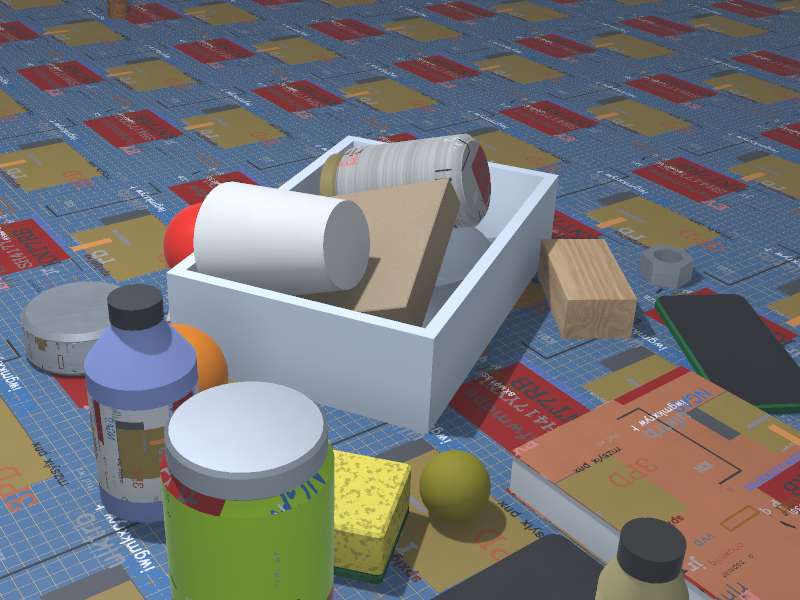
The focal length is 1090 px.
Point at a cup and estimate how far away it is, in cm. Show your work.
Position in the image: (281, 239)
Edge pixels: (195, 227), (368, 255)
Size in pixels = sqrt((368 - 195)^2 + (255 - 227)^2) = 175 px
Real size: about 12.1 cm
Depth = focal length * real size / size in pixels = 1090 * 12.1 / 175 = 75.4 cm
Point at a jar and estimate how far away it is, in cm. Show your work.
Position in the image: (249, 495)
Edge pixels: (162, 490), (333, 490)
Size in pixels = 333 - 162 = 171 px
Real size: about 7.4 cm
Depth = focal length * real size / size in pixels = 1090 * 7.4 / 171 = 47.2 cm
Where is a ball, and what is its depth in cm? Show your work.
Position in the image: (455, 486)
Edge pixels: (455, 450), (455, 522)
Size in pixels = 522 - 450 = 72 px
Real size: about 4.2 cm
Depth = focal length * real size / size in pixels = 1090 * 4.2 / 72 = 63.6 cm
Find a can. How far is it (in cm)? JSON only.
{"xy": [65, 325], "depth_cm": 76.7}
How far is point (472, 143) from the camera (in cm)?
86.3
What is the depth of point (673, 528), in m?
0.51
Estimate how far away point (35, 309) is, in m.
0.78
